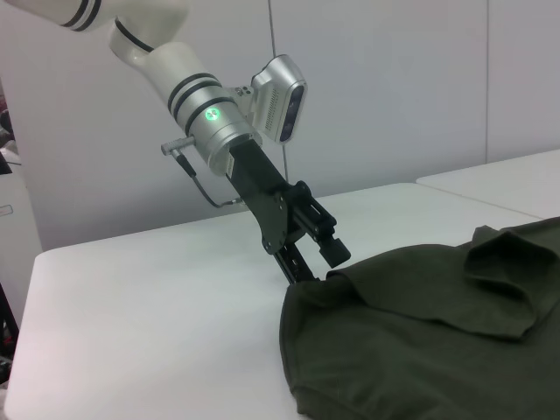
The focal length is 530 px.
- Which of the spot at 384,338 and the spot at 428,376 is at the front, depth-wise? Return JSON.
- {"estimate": "spot at 428,376"}
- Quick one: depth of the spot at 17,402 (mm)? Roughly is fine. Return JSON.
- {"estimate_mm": 387}
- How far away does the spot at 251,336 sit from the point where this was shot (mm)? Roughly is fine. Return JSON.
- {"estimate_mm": 446}
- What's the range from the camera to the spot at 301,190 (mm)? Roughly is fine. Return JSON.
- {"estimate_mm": 458}
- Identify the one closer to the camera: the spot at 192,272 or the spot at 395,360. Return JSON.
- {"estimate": "spot at 395,360"}
